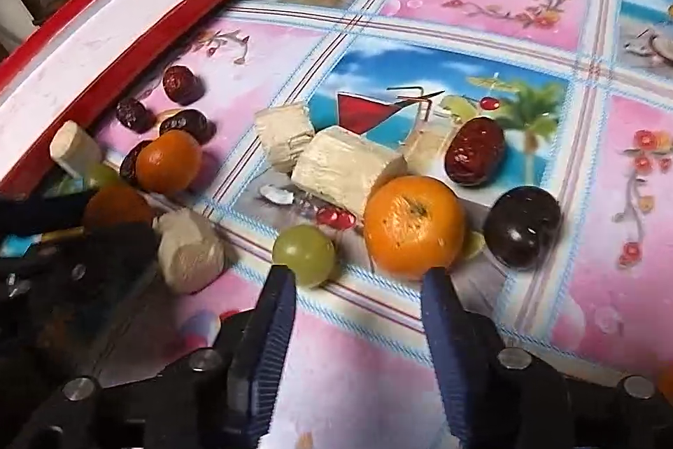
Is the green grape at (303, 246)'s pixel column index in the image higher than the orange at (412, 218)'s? No
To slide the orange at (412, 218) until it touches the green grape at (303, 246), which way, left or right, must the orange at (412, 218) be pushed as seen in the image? Left
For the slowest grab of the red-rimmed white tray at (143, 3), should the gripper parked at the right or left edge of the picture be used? Right
